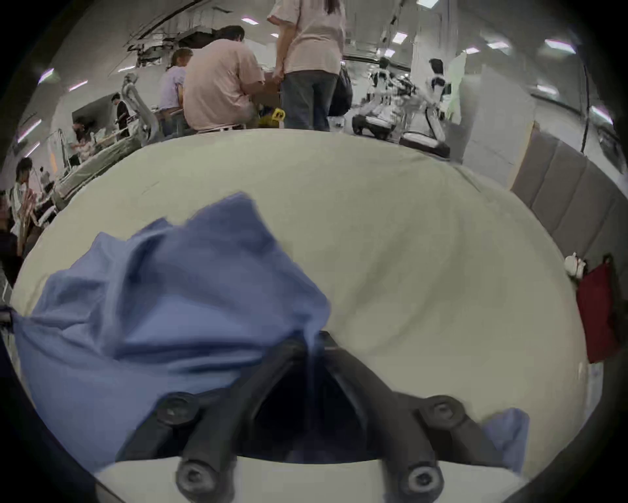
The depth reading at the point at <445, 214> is 23 cm.
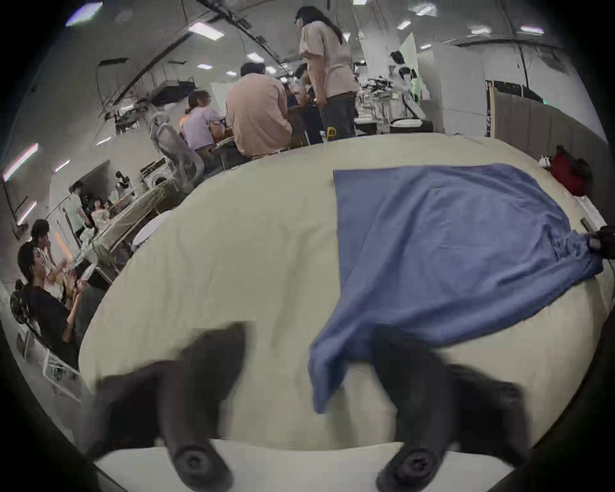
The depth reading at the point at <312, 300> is 20 cm.
